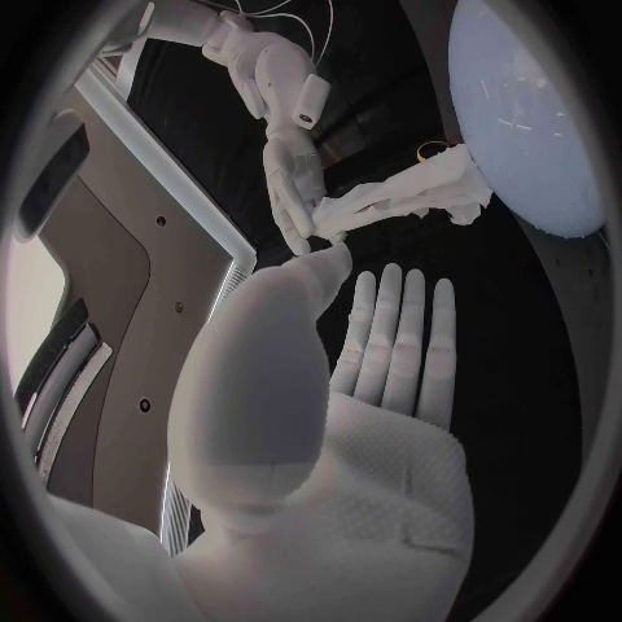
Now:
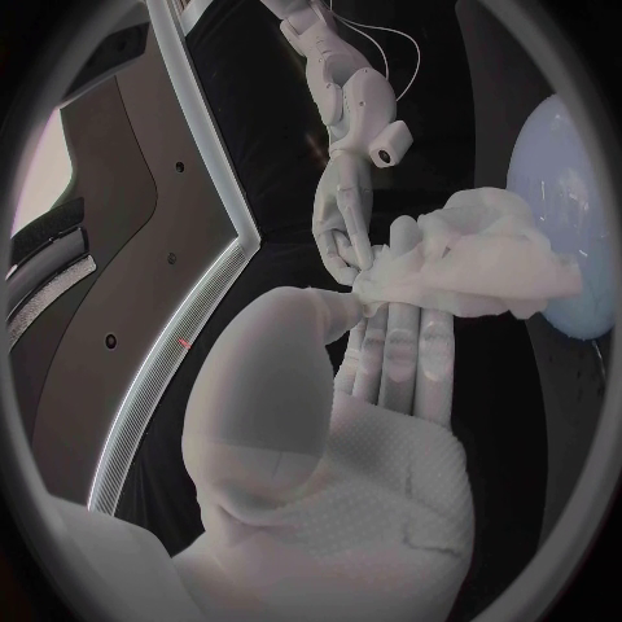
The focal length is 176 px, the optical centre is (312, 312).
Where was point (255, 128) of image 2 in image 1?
[219, 152]
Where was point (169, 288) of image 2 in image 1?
[183, 334]
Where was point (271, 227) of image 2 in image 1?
[262, 236]
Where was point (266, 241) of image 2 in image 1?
[261, 251]
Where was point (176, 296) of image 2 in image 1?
[192, 338]
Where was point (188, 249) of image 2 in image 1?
[191, 291]
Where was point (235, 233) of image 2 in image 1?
[230, 257]
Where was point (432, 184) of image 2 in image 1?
[402, 128]
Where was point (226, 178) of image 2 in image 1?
[206, 210]
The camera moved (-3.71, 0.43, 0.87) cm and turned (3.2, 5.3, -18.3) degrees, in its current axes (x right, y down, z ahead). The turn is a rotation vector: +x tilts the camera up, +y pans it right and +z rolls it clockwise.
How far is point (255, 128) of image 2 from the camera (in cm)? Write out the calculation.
Match in image 1: (219, 152)
Lens distortion: too large to triangulate
Depth: about 99.4 cm
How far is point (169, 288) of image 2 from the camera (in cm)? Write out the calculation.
Match in image 1: (183, 334)
Lens distortion: too large to triangulate
Depth: about 94.5 cm
